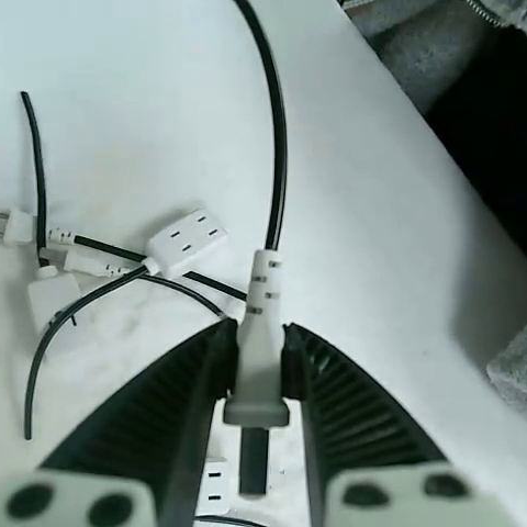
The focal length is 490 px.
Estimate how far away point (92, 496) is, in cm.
7.2
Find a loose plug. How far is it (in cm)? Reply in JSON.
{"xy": [6, 227], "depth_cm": 30.5}
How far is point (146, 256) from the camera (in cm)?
32.8
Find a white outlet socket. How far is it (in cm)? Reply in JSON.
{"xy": [188, 243], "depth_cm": 32.8}
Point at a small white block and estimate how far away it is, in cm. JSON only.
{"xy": [52, 300], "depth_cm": 30.0}
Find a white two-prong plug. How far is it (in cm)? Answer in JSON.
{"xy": [254, 368], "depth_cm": 12.2}
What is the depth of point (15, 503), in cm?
6.9
